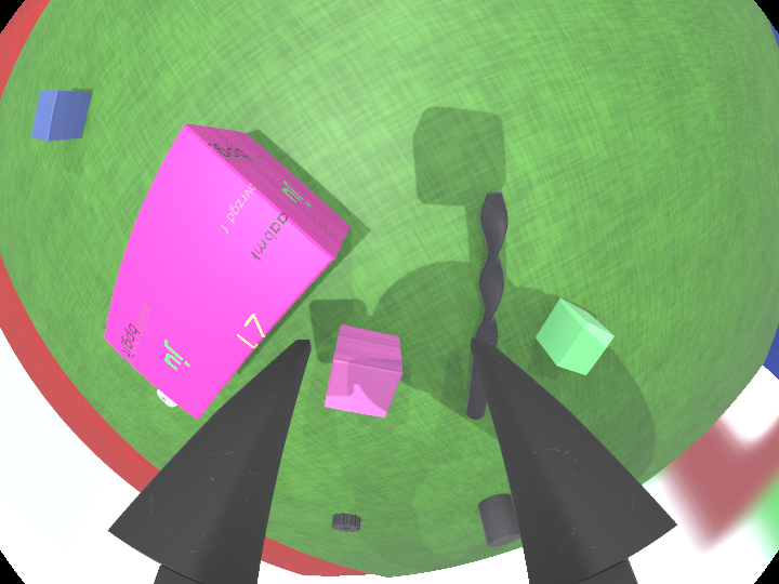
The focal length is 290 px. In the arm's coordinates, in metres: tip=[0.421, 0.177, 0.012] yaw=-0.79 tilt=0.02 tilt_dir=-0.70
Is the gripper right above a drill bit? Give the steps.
Drill bit: pixel (489, 290)
Going straight down, the gripper lands at: (388, 306)
Error right in the image ≈ 0.048 m
Error up in the image ≈ 0.012 m
Image right, in the arm's axes = (cos(yaw), sin(yaw)) = (cos(-0.79), sin(-0.79)) = (0.704, -0.710)
Image up, in the arm's axes = (-sin(yaw), cos(yaw)) = (0.710, 0.704)
Move = error right × image right + error up × image up = 0.048 × (0.704, -0.710) + 0.012 × (0.710, 0.704) = (0.042, -0.026) m
Target = tip + move = (0.421, 0.177) + (0.042, -0.026) = (0.463, 0.151) m
Length of the move = √(0.042² + (-0.026)²) = 0.049 m
Lined up (within 0.02 m)? 0.049 ≥ 0.02, so no
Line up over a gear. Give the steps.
Gear: pixel (345, 522)
Going straight down, the gripper lands at: (388, 306)
Error right in the image ≈ -0.050 m
Error up in the image ≈ -0.260 m
Image right, in the arm's axes = (cos(yaw), sin(yaw)) = (cos(-0.79), sin(-0.79)) = (0.704, -0.710)
Image up, in the arm's axes = (-sin(yaw), cos(yaw)) = (0.710, 0.704)
Move = error right × image right + error up × image up = -0.050 × (0.704, -0.710) + (-0.260) × (0.710, 0.704) = (-0.220, -0.148) m
Target = tip + move = (0.421, 0.177) + (-0.220, -0.148) = (0.201, 0.029) m
Length of the move = √((-0.220)² + (-0.148)²) = 0.265 m
Lined up before moving (within 0.02 m)? 0.265 ≥ 0.02, so no
